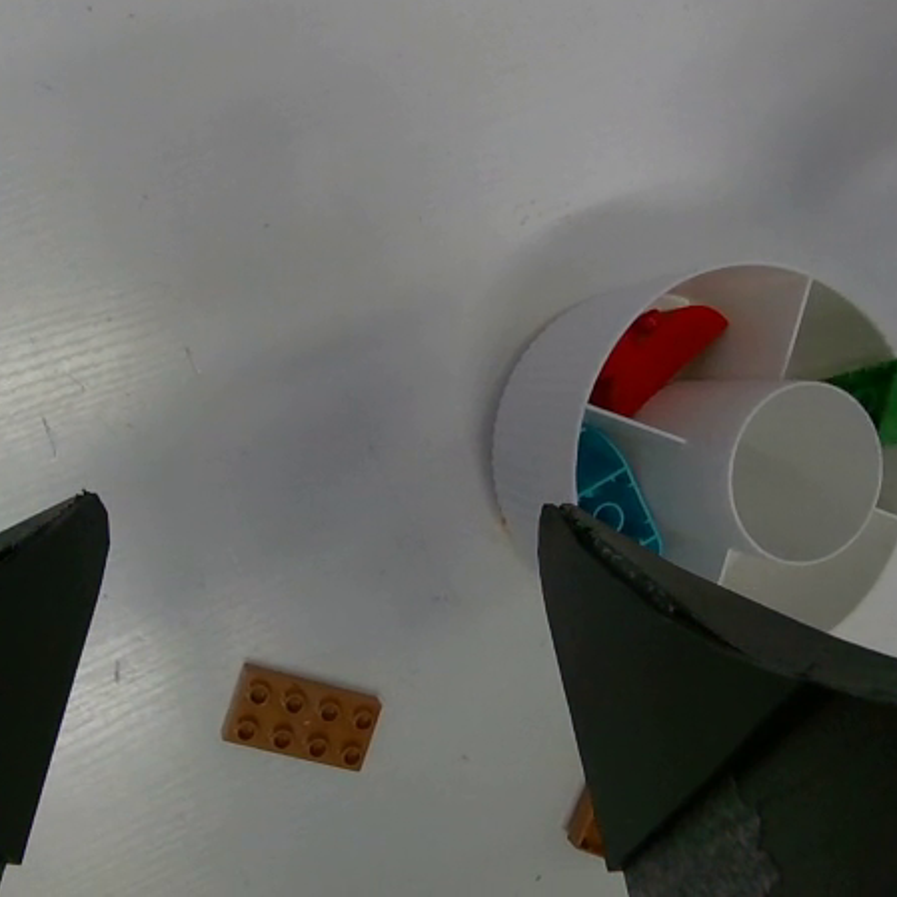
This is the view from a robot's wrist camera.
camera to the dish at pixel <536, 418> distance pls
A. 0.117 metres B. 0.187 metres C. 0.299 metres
C.
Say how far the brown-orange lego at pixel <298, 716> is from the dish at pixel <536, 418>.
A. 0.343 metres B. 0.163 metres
B.
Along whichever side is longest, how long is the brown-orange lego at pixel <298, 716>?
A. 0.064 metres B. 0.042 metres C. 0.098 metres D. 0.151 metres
A.
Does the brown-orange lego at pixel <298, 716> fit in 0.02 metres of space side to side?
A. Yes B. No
B.
